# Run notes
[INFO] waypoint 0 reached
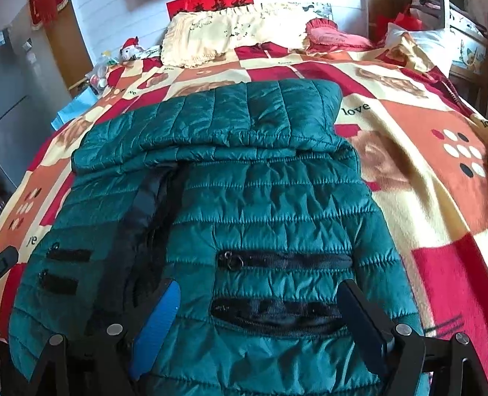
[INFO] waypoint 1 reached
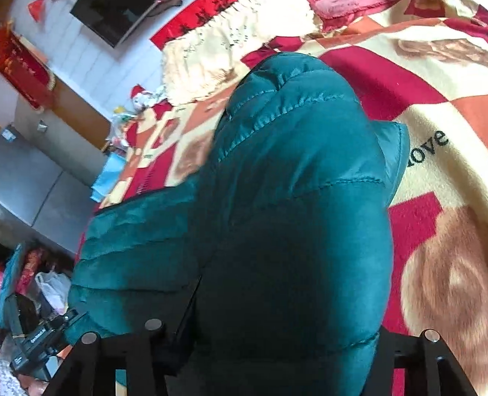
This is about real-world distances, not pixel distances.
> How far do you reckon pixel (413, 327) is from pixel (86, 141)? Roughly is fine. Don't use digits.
two hundred three centimetres
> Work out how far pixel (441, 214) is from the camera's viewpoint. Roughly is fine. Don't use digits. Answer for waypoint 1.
thirteen centimetres
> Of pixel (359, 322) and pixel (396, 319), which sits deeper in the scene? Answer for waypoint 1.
pixel (396, 319)
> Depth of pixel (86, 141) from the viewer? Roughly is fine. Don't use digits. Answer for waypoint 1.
one hundred forty-eight centimetres
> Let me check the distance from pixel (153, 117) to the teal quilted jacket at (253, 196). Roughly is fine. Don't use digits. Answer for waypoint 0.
twenty-two centimetres
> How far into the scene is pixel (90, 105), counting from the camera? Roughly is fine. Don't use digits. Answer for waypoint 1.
one hundred twenty-four centimetres
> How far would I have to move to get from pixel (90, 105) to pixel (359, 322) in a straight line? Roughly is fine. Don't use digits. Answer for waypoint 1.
one hundred seventy-six centimetres
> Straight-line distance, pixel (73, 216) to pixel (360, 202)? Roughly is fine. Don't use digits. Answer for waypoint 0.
thirty-six centimetres
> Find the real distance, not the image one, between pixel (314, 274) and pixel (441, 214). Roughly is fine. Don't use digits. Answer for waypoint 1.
fifteen centimetres
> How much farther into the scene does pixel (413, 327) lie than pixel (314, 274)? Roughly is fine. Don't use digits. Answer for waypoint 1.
four centimetres
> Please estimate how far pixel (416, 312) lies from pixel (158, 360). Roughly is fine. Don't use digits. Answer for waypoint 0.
nineteen centimetres
